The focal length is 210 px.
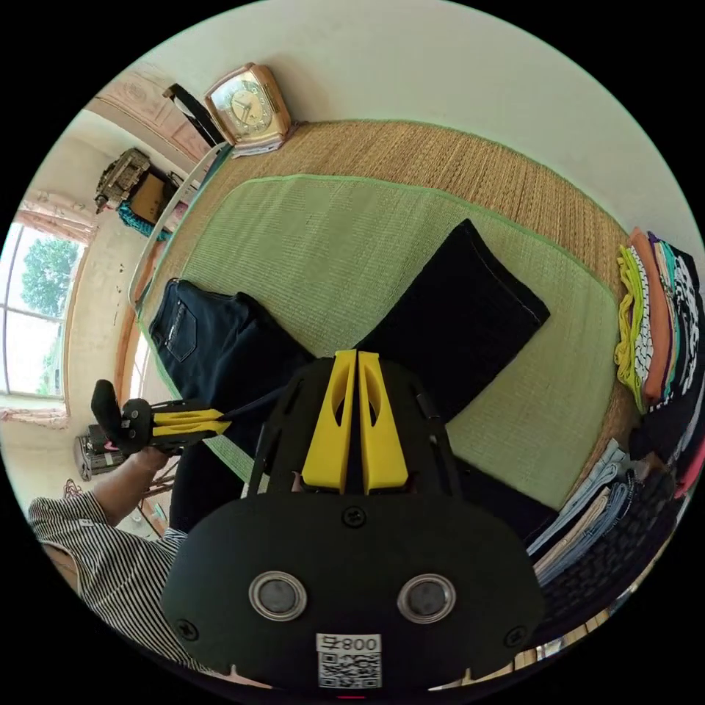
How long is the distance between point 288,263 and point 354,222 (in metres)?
0.153

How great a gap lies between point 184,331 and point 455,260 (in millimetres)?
623

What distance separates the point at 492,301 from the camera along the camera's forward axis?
0.265m

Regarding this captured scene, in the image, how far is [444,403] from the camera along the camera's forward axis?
27.9 centimetres

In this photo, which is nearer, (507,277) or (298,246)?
(507,277)

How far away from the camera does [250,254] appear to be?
0.412 m

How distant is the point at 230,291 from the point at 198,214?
494mm

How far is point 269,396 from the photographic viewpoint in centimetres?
34.4

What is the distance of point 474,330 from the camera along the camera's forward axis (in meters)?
0.272

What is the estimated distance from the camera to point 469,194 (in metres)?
0.285

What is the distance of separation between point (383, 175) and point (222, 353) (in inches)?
20.15

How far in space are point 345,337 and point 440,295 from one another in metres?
0.162

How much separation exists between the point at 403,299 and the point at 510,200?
319mm

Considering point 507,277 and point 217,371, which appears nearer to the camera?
point 507,277

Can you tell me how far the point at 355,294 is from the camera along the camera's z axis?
33.4cm

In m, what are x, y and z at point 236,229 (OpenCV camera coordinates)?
(-0.328, -0.350, 0.442)

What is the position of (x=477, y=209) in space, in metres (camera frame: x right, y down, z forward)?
(0.222, -0.271, 0.280)

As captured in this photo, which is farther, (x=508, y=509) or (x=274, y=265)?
(x=274, y=265)

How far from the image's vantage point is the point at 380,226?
12.95 inches

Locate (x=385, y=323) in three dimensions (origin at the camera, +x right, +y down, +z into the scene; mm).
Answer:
(46, -53, 312)

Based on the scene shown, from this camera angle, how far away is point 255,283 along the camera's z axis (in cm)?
39.8
